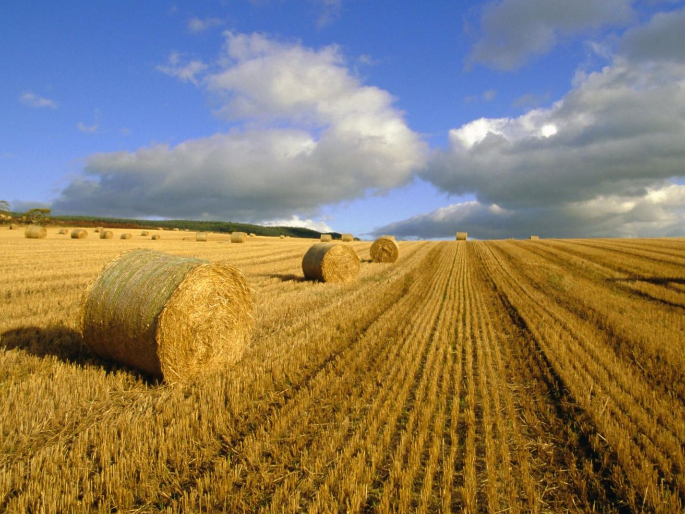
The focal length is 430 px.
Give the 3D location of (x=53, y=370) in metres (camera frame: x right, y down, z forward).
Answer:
(-3.43, 1.36, 5.53)

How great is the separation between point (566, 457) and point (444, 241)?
44.0m

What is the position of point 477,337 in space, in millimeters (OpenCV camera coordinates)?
(2445, 1462, 7485)

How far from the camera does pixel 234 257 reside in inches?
898

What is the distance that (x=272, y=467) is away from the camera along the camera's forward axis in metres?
3.48

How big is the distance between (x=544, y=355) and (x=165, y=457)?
5.26 m

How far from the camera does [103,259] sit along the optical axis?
61.3 feet

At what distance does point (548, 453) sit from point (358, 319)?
5.34 metres

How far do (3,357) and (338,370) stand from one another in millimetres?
4175

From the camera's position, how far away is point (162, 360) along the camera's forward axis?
5430 mm

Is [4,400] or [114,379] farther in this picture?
[114,379]

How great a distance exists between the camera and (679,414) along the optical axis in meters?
4.14

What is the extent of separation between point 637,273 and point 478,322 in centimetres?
1095

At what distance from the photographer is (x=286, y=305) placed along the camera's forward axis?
10.0 meters

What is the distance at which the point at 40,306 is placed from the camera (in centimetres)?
906

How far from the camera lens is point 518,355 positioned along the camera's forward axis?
6434 millimetres

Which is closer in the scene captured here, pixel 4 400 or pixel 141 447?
pixel 141 447

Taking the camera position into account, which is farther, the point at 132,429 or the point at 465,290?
the point at 465,290

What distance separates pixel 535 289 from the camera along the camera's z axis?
12.8 m

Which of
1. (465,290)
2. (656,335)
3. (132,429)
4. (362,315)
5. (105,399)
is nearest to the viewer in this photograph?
(132,429)

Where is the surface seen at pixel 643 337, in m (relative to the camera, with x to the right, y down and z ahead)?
(5.26, 1.42, 6.95)

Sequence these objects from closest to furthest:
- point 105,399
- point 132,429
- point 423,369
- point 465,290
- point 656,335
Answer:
point 132,429
point 105,399
point 423,369
point 656,335
point 465,290

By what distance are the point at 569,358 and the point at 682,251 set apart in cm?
2164
